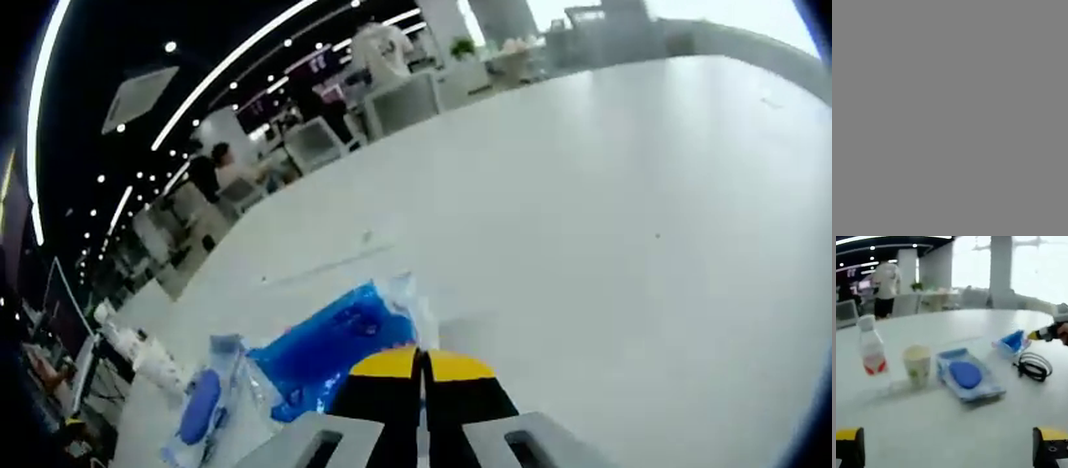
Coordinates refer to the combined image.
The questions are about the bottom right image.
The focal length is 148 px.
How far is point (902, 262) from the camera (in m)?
4.42
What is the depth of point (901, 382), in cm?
34.5
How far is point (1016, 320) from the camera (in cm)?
97.6
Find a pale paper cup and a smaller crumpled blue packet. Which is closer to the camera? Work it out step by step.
Pale paper cup: pixel (917, 365), depth ≈ 29.4 cm
Smaller crumpled blue packet: pixel (1012, 342), depth ≈ 45.6 cm
Depths: 29.4 < 45.6
Answer: pale paper cup
